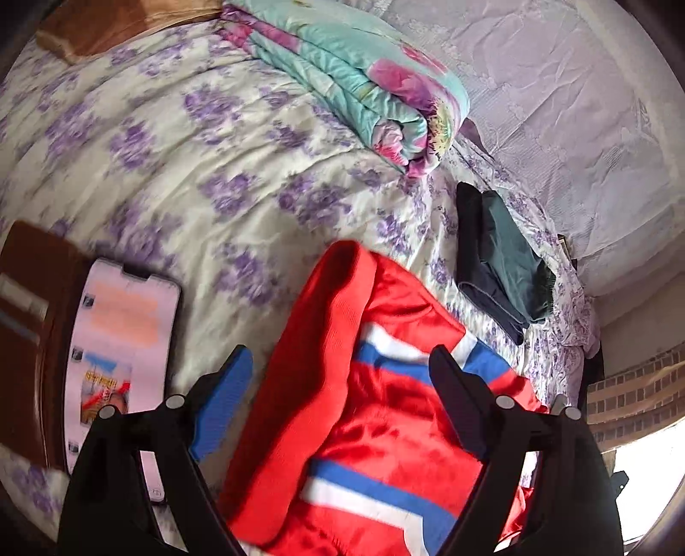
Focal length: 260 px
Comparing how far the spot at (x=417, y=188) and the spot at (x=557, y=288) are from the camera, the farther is the spot at (x=557, y=288).
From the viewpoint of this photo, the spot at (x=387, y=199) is 0.285 m away.
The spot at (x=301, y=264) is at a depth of 0.201 m.
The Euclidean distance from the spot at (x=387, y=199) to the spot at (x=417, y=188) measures 0.069 m.
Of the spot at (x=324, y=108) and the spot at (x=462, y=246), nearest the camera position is the spot at (x=324, y=108).
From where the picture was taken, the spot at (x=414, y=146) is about 0.303 m away.
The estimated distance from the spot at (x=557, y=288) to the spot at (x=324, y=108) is 0.780 m.
